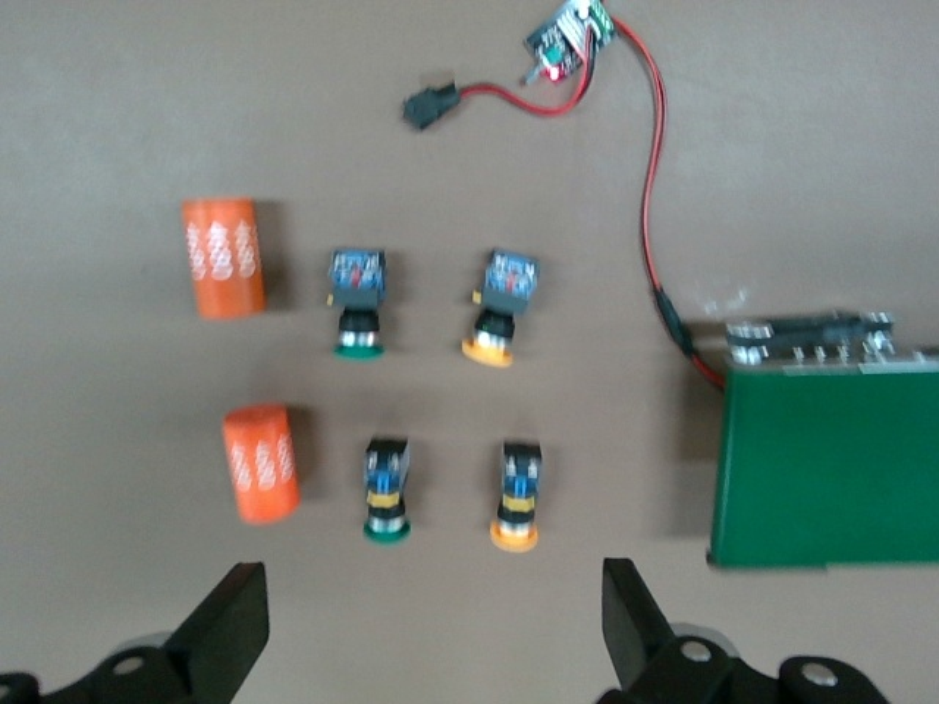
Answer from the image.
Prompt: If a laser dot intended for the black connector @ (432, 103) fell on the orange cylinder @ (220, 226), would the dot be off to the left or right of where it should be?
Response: left

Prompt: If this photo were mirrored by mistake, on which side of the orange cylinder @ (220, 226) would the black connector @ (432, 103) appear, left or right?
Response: left

